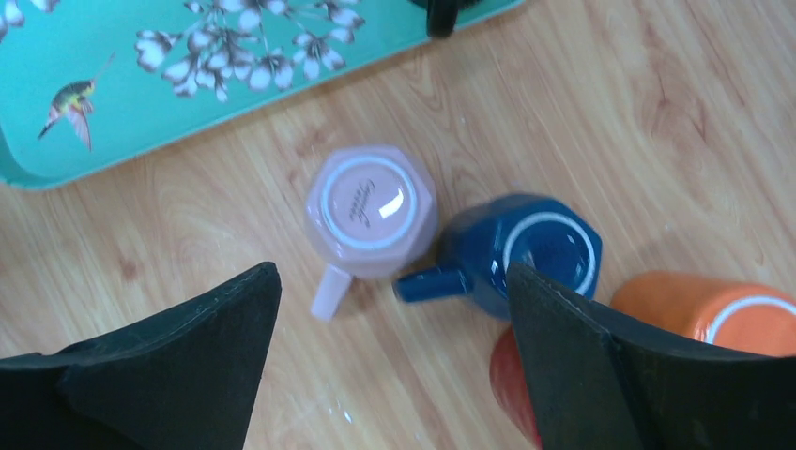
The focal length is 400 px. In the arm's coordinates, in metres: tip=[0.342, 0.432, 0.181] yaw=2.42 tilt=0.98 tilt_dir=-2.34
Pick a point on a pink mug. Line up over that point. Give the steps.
Pink mug: at (372, 202)
Going straight down, the gripper lands at: (376, 270)
Error right in the image ≈ -0.003 m
Error up in the image ≈ 0.033 m
Image right, in the arm's axes = (cos(yaw), sin(yaw)) = (cos(2.42), sin(2.42)) = (-0.751, 0.661)
Image up, in the arm's axes = (-sin(yaw), cos(yaw)) = (-0.661, -0.751)
Move = error right × image right + error up × image up = -0.003 × (-0.751, 0.661) + 0.033 × (-0.661, -0.751) = (-0.020, -0.027) m
New position = tip + move = (0.342, 0.432) + (-0.020, -0.027) = (0.322, 0.405) m
Length of the move = √((-0.020)² + (-0.027)²) = 0.034 m
Lined up to begin with (within 0.02 m)? 0.034 ≥ 0.02, so no
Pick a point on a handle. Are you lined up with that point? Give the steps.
Handle: at (435, 283)
Going straight down, the gripper lands at: (376, 270)
Error right in the image ≈ 0.034 m
Error up in the image ≈ -0.009 m
Image right, in the arm's axes = (cos(yaw), sin(yaw)) = (cos(2.42), sin(2.42)) = (-0.751, 0.661)
Image up, in the arm's axes = (-sin(yaw), cos(yaw)) = (-0.661, -0.751)
Move = error right × image right + error up × image up = 0.034 × (-0.751, 0.661) + (-0.009) × (-0.661, -0.751) = (-0.020, 0.029) m
New position = tip + move = (0.342, 0.432) + (-0.020, 0.029) = (0.322, 0.461) m
Length of the move = √((-0.020)² + 0.029²) = 0.035 m
Lined up (within 0.02 m)? 0.035 ≥ 0.02, so no
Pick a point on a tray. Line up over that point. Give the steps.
Tray: at (130, 72)
Going straight down, the gripper lands at: (376, 270)
Error right in the image ≈ -0.188 m
Error up in the image ≈ 0.150 m
Image right, in the arm's axes = (cos(yaw), sin(yaw)) = (cos(2.42), sin(2.42)) = (-0.751, 0.661)
Image up, in the arm's axes = (-sin(yaw), cos(yaw)) = (-0.661, -0.751)
Move = error right × image right + error up × image up = -0.188 × (-0.751, 0.661) + 0.150 × (-0.661, -0.751) = (0.042, -0.237) m
New position = tip + move = (0.342, 0.432) + (0.042, -0.237) = (0.384, 0.195) m
Length of the move = √(0.042² + (-0.237)²) = 0.241 m
Lined up to begin with (within 0.02 m)? 0.241 ≥ 0.02, so no
